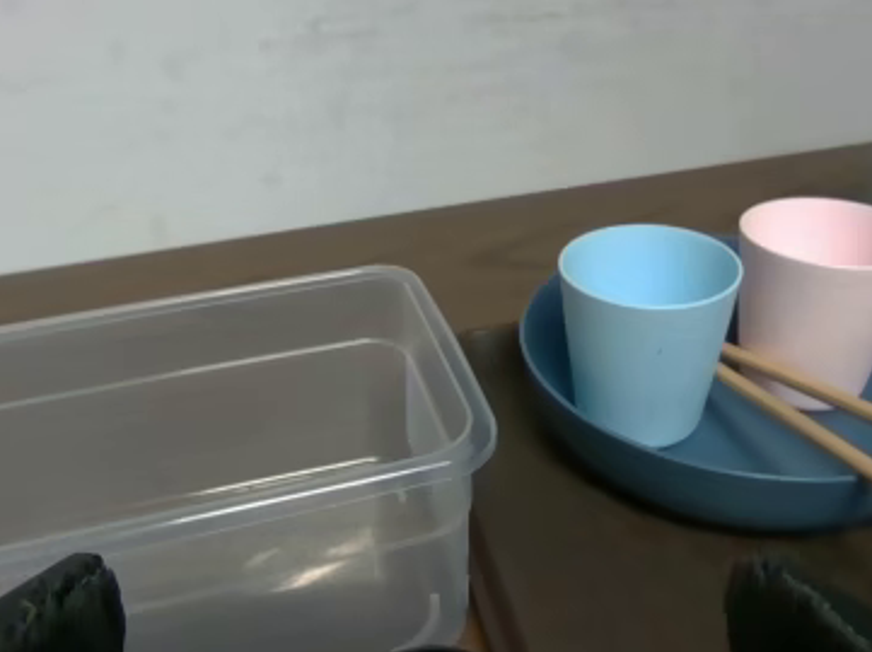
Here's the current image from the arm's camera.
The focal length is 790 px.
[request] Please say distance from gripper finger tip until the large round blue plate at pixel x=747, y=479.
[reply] 22.9 centimeters
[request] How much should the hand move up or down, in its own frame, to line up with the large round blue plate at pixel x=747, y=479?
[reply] down 10.8 centimeters
